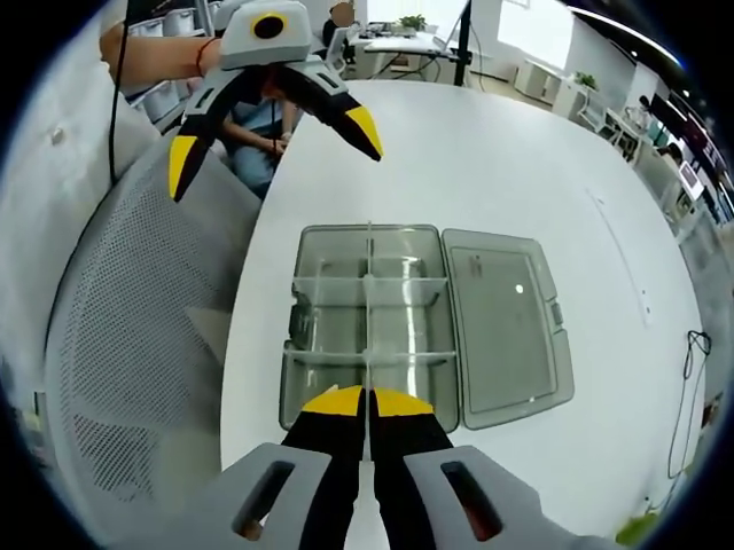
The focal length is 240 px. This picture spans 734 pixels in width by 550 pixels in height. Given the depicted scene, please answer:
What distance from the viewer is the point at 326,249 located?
0.217 metres

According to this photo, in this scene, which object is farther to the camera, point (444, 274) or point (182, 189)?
point (444, 274)

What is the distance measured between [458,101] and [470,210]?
40.8 centimetres

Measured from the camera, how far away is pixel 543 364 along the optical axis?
0.157 metres

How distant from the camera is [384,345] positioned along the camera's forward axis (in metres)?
0.195

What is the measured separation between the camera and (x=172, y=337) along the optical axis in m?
0.173

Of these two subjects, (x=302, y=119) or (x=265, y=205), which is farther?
(x=302, y=119)

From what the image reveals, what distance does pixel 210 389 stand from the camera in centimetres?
19.7

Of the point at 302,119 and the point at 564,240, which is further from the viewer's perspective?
the point at 302,119

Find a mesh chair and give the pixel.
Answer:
(127,345)

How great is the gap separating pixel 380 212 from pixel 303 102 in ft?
0.474

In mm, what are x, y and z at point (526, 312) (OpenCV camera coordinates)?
(140, 28, 180)

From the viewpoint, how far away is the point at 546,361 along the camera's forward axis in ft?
0.519

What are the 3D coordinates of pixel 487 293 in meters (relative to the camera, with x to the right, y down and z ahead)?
(0.101, 0.011, 0.186)

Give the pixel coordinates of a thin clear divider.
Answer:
[367,332]

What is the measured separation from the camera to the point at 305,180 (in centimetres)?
29.6

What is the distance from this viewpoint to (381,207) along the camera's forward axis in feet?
0.873

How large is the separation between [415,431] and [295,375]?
119mm

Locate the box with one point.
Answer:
[327,327]

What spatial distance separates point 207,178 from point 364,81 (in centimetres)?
56.1
